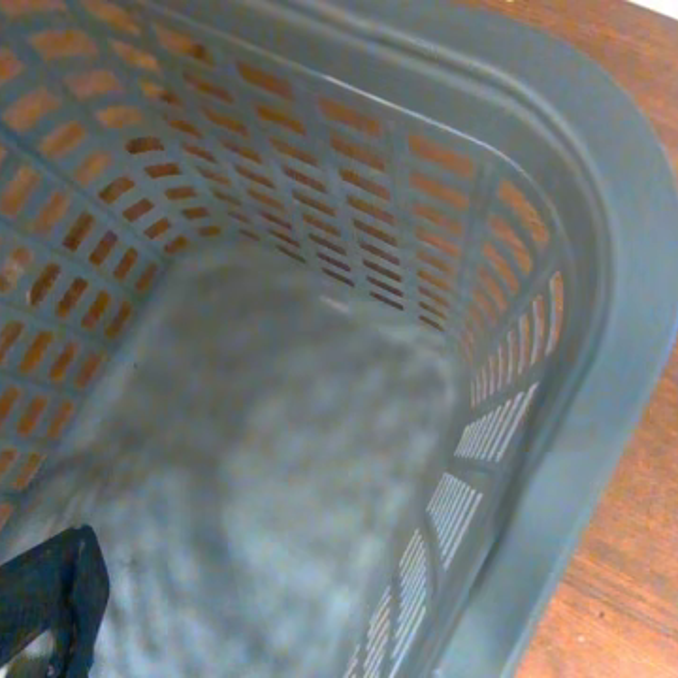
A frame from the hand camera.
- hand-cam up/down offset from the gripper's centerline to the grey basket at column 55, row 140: up: 0.029 m
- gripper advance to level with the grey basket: 0.244 m
